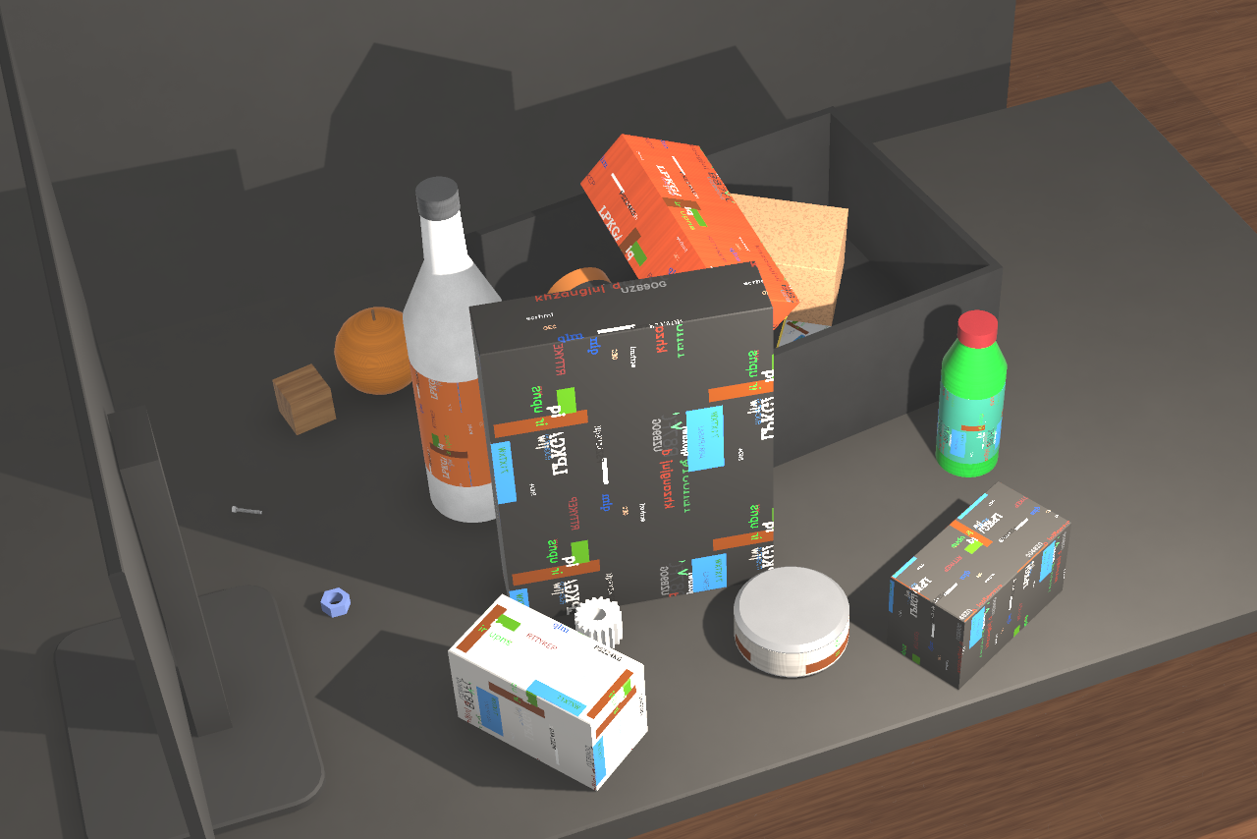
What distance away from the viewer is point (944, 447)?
1696 mm

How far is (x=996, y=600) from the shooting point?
4.987ft

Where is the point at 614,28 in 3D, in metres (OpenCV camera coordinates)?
(-0.014, -0.386, 2.112)

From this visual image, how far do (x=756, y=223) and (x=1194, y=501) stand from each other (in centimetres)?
41.6

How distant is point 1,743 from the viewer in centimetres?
155.2

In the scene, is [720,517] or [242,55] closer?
[720,517]

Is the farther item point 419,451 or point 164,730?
point 419,451

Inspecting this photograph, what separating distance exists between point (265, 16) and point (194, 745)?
2.453ft

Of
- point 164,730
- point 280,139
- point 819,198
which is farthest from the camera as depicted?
point 280,139

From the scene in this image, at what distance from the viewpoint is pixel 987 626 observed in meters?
1.530

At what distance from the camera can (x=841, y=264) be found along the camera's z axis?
1.785m

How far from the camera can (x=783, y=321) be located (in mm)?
1753

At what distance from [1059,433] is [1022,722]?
0.633 m

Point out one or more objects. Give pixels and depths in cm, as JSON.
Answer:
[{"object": "bottle", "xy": [971, 398], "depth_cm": 164.5}]

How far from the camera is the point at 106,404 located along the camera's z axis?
148.5cm

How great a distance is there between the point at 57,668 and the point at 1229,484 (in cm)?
91.4

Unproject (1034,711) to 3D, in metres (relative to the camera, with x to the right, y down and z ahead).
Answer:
(0.436, 0.314, 2.291)

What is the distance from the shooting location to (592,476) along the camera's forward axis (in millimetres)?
1522
